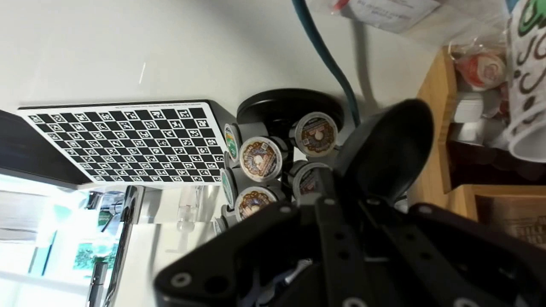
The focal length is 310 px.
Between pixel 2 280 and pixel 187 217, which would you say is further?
pixel 2 280

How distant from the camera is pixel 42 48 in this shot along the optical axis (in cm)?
32.1

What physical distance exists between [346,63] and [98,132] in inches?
14.92

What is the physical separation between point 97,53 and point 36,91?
15.4 cm

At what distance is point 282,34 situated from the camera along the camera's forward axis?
27.9 centimetres

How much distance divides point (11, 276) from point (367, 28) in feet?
6.54

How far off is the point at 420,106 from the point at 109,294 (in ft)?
2.95

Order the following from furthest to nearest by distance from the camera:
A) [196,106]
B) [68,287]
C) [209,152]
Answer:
1. [68,287]
2. [209,152]
3. [196,106]

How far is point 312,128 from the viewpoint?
0.31m

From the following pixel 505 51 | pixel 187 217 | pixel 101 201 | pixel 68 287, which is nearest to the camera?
pixel 505 51

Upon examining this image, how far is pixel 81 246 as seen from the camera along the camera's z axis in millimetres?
1378

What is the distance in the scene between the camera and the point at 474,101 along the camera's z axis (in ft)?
0.91

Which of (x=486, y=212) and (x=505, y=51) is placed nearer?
(x=486, y=212)

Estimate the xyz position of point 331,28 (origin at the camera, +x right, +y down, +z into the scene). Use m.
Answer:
(0.049, -0.108, 0.269)

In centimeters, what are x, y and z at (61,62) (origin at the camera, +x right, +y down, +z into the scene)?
(-23.5, -10.1, 34.4)

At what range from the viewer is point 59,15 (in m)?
0.27

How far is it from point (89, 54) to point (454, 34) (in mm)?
349

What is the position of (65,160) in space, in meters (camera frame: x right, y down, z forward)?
(-0.666, 0.021, 0.998)

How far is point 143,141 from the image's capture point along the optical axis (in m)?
0.48

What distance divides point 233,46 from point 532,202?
0.28 meters

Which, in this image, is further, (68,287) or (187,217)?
(68,287)

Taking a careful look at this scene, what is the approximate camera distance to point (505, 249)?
0.320 feet

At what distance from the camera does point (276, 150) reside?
0.29 meters
